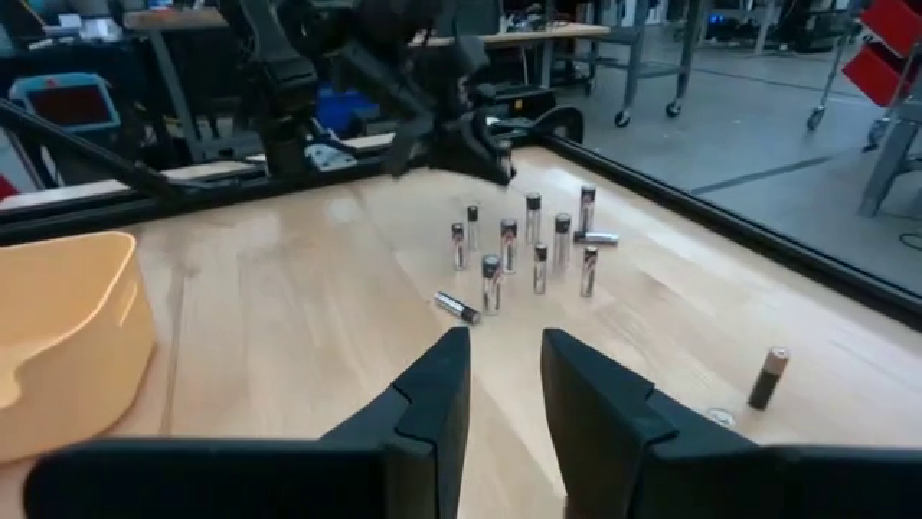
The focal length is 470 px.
To centre the yellow tray located at x=75, y=307, which direction would be productive to pan, right or left?
[a] left [b] right
=> a
If the camera were level and pointing due north, would the yellow tray located at x=75, y=307 be toward the west or east?
[a] east [b] west
=> b
